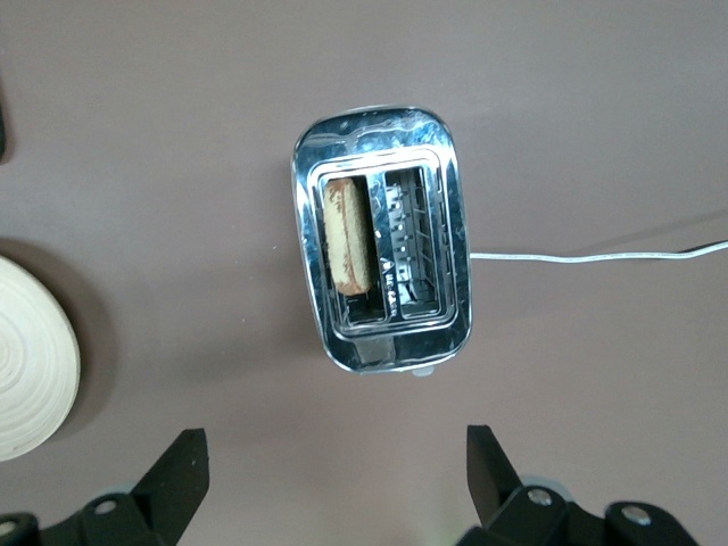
**Question:** The toaster near x=383, y=239 is less than 0.63 m from camera, true? Write 1 for yes and 0 for no.
**Answer:** 1

**Question:** Need depth of the spot at x=653, y=378 from the camera. Give it in m. A rough figure will do.
**Answer:** I'd say 0.62 m.

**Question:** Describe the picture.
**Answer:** A shiny metallic toaster with a slice of bread in its left slot sits on a plain greyish-brown surface, with a round cream-coloured dish partly visible at the left and black gripper fingers at the bottom.

**Question:** Range to the plate near x=34, y=358 in m? A rough figure will do.
**Answer:** Depth: 0.59 m.

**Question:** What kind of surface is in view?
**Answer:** A plain greyish-brown surface

**Question:** What's the range from the camera to the bread near x=347, y=238 in m? A rough figure will do.
**Answer:** It's roughly 0.41 m from the lens.

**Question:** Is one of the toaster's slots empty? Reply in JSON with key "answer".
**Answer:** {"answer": "yes"}

